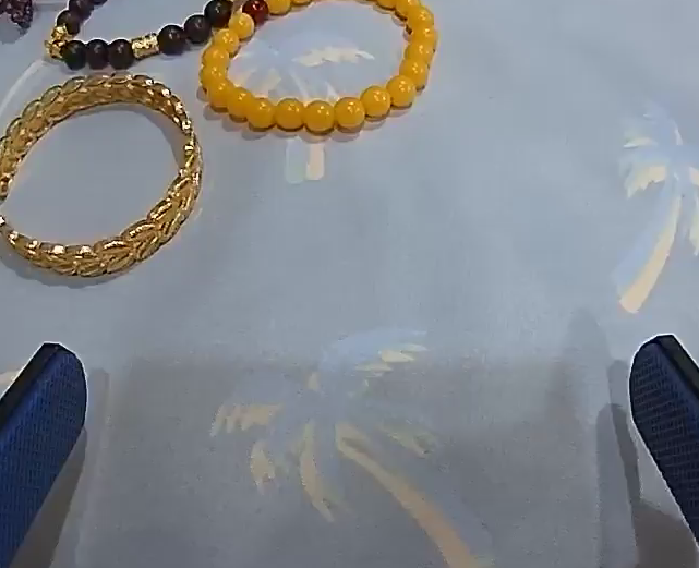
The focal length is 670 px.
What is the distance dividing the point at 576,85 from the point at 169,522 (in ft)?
0.45

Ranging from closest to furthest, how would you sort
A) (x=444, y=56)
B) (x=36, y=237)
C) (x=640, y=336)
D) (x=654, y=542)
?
(x=654, y=542) → (x=640, y=336) → (x=36, y=237) → (x=444, y=56)

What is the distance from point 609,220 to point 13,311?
0.13 meters

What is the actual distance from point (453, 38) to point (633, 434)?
0.372 feet

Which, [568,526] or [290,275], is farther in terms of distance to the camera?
[290,275]

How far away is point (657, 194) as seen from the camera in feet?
0.47

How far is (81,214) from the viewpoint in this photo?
0.495 ft

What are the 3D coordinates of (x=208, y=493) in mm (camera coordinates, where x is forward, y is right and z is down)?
(117, -25, 39)

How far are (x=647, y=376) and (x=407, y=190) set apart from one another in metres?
0.07

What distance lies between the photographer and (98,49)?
0.17m

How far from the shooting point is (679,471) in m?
0.10

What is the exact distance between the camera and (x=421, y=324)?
0.13 metres

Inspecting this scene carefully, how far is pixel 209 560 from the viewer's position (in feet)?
0.36

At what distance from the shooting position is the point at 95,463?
120 mm

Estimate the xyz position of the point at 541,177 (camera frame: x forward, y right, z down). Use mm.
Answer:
(148, 44, -23)

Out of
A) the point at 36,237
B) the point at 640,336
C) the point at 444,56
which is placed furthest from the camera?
the point at 444,56

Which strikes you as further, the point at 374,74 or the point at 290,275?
the point at 374,74

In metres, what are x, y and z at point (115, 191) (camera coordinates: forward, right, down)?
(0.154, -0.056, -0.021)

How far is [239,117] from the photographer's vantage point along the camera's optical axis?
161 millimetres

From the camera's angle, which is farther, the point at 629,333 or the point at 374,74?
the point at 374,74

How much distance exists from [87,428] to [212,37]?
0.11 meters

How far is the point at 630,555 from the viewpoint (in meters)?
0.11
